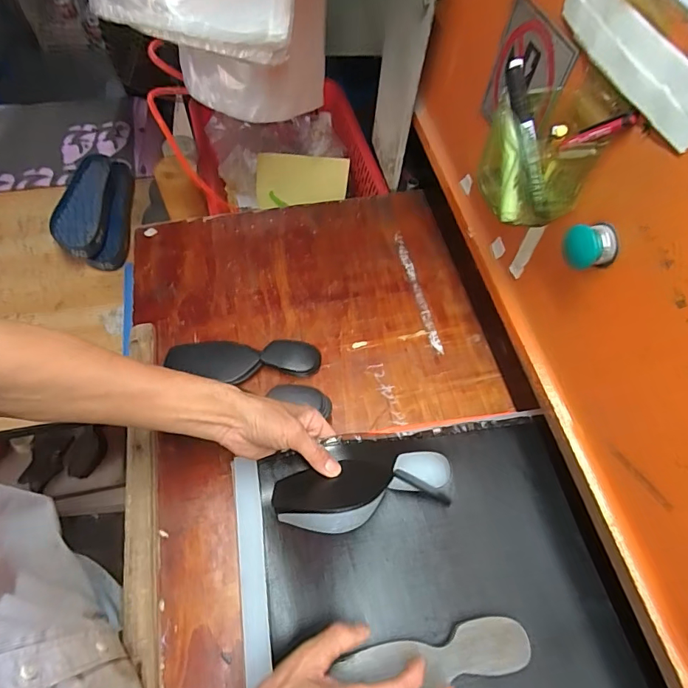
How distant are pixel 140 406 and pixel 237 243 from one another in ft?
1.298

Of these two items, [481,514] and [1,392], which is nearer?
[1,392]

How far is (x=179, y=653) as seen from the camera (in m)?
0.460

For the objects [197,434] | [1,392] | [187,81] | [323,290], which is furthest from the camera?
[323,290]

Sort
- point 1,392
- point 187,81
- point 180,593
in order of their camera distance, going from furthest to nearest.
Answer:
point 187,81, point 180,593, point 1,392

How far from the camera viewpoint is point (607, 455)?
0.429m

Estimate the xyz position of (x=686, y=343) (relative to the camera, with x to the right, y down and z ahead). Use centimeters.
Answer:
(25.0, 0.0, 32.8)

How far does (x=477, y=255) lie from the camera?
0.597 meters

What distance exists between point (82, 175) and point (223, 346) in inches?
26.45

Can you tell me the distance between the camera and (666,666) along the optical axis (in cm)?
38.2

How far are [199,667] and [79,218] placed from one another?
33.94 inches

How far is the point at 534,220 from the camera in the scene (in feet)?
1.348

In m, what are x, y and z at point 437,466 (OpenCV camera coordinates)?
(0.105, 0.137, 0.503)

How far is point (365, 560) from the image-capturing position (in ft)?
1.532

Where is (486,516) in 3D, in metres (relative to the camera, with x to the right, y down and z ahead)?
(0.157, 0.190, 0.495)

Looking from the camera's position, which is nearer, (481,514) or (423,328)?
(481,514)

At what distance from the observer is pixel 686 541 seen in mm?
367

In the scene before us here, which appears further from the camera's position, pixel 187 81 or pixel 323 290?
pixel 323 290

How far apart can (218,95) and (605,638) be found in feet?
2.448

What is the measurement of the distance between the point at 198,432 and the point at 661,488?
1.359ft

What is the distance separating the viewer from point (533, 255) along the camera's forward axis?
0.500m

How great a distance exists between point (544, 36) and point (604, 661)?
602 mm

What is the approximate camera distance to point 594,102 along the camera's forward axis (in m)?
0.371
